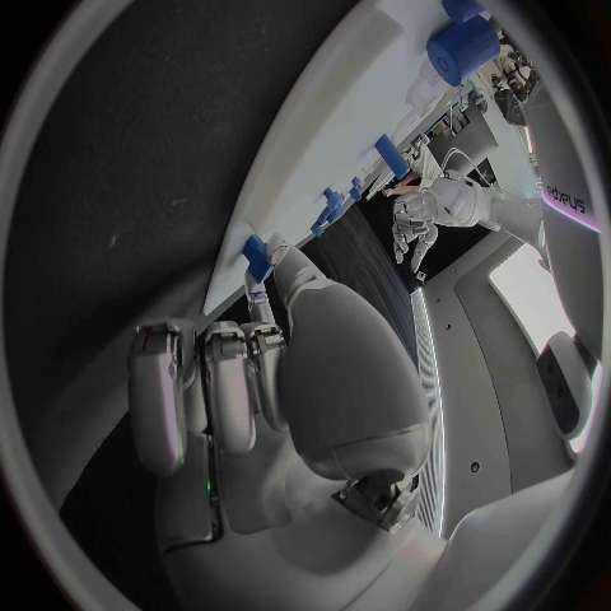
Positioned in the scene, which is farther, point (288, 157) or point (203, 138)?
point (288, 157)

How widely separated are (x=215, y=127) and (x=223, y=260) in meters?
0.08

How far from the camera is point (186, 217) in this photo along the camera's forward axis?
0.209 feet

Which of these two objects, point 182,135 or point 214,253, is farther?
point 214,253

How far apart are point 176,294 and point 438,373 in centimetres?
216.7

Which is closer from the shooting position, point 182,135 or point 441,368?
point 182,135

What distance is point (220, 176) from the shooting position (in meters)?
0.06

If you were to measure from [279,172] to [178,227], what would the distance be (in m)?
0.05

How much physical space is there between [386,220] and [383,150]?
2653mm

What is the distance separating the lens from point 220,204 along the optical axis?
0.257ft

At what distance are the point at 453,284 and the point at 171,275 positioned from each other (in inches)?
125.78

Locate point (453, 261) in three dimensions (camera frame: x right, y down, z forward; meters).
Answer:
(2.728, -0.626, 2.290)

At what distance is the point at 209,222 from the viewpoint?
0.264 feet

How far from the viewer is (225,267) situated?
131 millimetres

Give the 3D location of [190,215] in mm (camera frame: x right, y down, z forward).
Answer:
(-51, -33, 65)

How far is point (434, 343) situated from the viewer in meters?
1.74

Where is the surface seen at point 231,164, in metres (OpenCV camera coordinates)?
(-0.031, -0.051, 0.063)

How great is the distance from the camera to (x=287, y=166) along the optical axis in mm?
70

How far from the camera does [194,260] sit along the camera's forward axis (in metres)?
0.09

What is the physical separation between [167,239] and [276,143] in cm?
6.1

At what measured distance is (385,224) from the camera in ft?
7.60

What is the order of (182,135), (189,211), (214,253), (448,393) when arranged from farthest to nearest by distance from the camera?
1. (448,393)
2. (214,253)
3. (189,211)
4. (182,135)

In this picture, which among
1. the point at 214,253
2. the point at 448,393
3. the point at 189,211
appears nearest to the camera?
the point at 189,211
